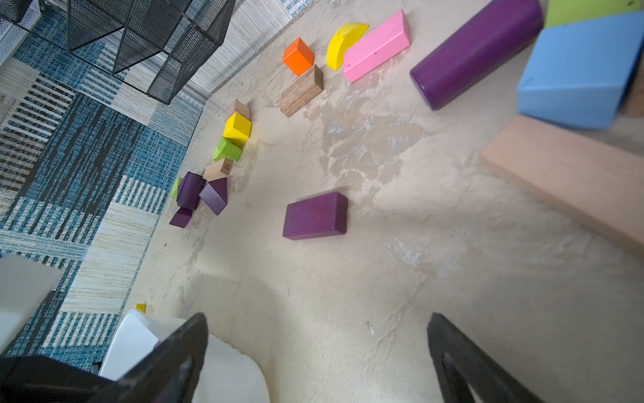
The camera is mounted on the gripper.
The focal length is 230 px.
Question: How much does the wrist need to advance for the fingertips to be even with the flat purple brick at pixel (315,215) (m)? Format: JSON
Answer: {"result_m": 0.095}

